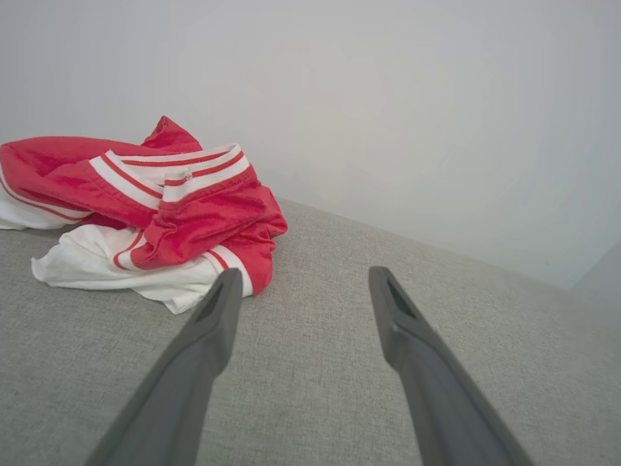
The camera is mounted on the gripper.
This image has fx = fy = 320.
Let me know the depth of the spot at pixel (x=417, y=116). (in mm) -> 521 mm
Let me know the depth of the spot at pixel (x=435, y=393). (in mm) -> 64 mm
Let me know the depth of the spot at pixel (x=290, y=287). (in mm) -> 269 mm
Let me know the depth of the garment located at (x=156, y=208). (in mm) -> 216 mm
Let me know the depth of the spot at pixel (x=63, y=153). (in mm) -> 212 mm
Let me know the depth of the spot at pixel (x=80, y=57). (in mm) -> 485 mm
